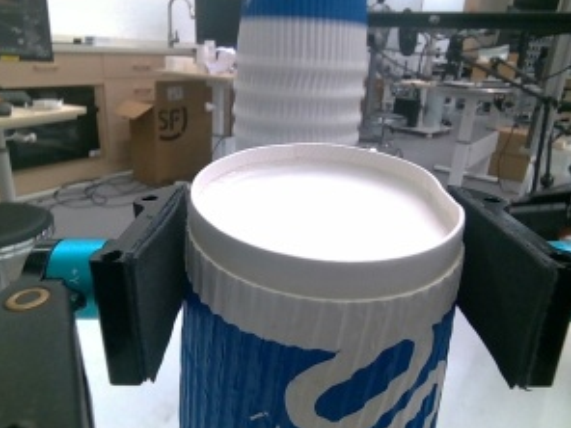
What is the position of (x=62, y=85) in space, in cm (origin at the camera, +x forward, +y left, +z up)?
(239.3, 130.3, 75.1)

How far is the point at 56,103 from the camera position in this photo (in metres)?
1.51

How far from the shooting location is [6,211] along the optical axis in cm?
115.3

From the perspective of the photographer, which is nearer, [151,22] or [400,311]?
[400,311]

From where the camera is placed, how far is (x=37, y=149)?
2.38 m

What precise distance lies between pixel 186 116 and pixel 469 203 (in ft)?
8.71

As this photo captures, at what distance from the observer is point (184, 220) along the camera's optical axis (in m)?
0.10

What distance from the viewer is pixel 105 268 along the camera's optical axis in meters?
0.07

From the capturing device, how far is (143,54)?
2.77m

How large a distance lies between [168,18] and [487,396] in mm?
3692

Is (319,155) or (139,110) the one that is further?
(139,110)

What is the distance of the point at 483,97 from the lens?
149.1cm

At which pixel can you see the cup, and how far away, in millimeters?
(323, 297), 71 millimeters

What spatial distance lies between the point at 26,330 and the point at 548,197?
420mm

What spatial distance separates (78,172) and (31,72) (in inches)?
25.17

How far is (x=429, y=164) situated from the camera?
3472mm

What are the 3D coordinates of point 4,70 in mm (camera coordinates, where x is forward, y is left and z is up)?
(2123, 1466, 751)

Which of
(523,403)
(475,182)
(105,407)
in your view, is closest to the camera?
(105,407)
